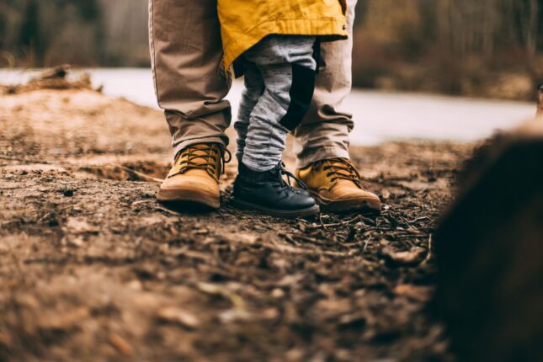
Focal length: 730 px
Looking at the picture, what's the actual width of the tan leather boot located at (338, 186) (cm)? roughly 9.9 cm
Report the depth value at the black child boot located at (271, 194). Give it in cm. roughly 125.9 cm
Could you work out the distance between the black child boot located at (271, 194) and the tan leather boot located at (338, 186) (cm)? roughly 15.1 cm
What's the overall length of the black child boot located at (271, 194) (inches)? roughly 6.1 in
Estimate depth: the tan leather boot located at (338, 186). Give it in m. roughly 1.348 m
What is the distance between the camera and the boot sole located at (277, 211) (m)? roughly 1.257 m
